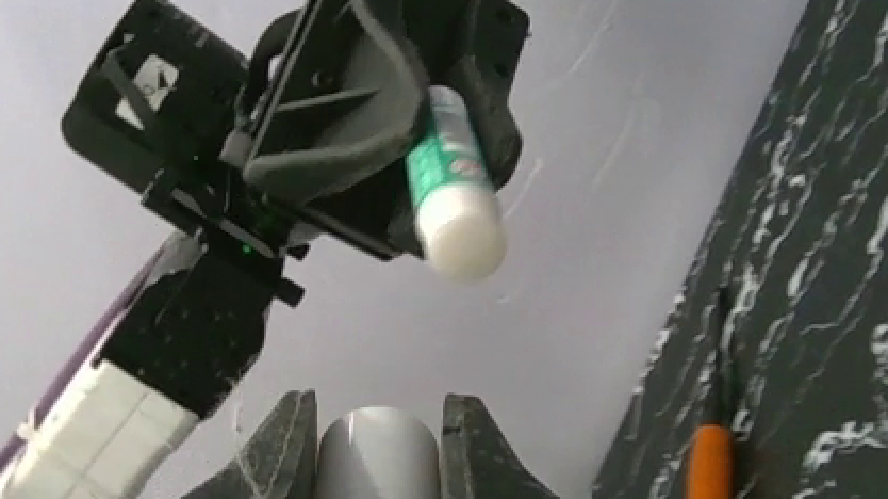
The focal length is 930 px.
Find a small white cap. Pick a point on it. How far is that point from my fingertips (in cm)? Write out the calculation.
Where the fingertips would meet: pixel (382, 411), depth ≈ 14.9 cm
Small white cap: pixel (458, 212), depth ≈ 20.1 cm
Forward = object depth − fingertip depth = 20.1 − 14.9 = 5.2 cm
Right of the fingertips ≈ 1.4 cm
Down from the fingertips ≈ -3.7 cm
Distance = √(forward² + right² + down²) = √(5.2² + 1.4² + (-3.7)²) = 6.5 cm
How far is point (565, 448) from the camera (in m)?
0.847
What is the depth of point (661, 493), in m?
0.689
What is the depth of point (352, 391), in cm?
80.8
